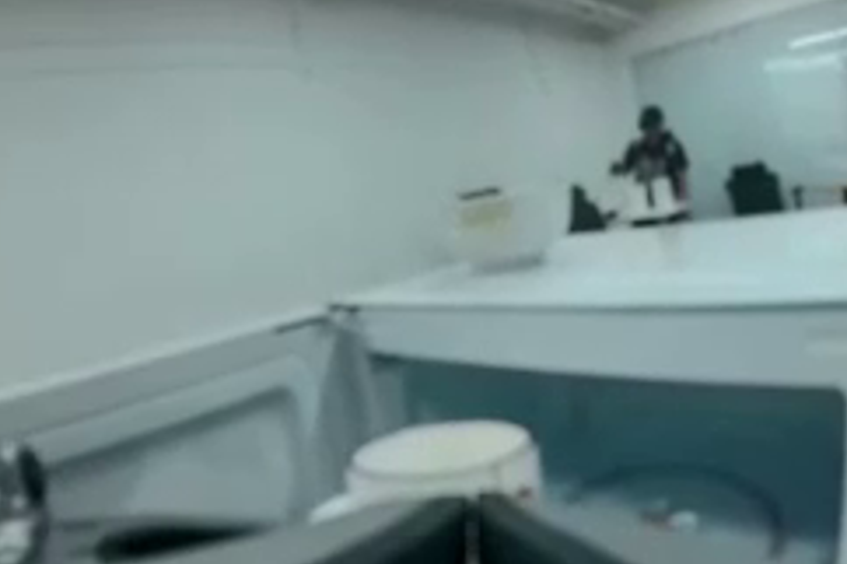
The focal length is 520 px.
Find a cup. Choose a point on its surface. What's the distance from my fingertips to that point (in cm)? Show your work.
Where the fingertips would meet: at (438, 487), depth: about 10.7 cm
Cup: at (446, 467), depth: about 17.8 cm
Forward = object depth - fingertip depth = 17.8 - 10.7 = 7.1 cm
Right of the fingertips: about -0.2 cm
Down from the fingertips: about 2.8 cm
Total distance = sqrt(forward^2 + right^2 + down^2) = sqrt(7.1^2 + (-0.2)^2 + 2.8^2) = 7.6 cm
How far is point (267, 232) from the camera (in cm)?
299.8
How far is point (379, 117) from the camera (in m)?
3.584
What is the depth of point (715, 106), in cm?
494.5
